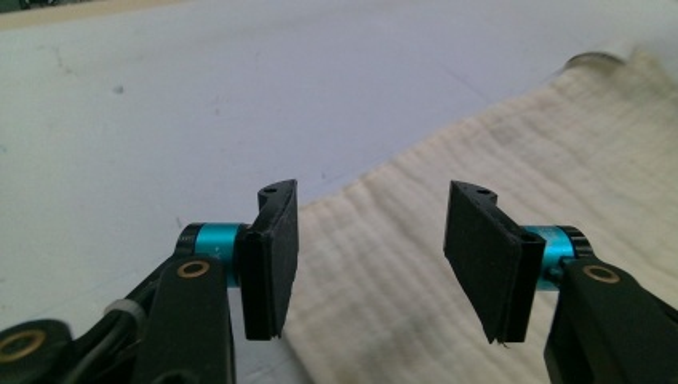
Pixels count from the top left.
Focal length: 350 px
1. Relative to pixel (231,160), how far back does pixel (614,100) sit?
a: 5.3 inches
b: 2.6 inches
b
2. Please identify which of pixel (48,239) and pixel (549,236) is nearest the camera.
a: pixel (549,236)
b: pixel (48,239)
a
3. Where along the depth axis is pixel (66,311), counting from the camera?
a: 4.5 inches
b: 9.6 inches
a
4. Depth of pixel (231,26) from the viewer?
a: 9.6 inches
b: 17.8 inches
a
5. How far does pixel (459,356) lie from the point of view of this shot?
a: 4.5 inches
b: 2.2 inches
a
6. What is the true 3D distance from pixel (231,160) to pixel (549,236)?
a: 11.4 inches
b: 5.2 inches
b
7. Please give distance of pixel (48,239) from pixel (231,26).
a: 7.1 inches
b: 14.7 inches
a
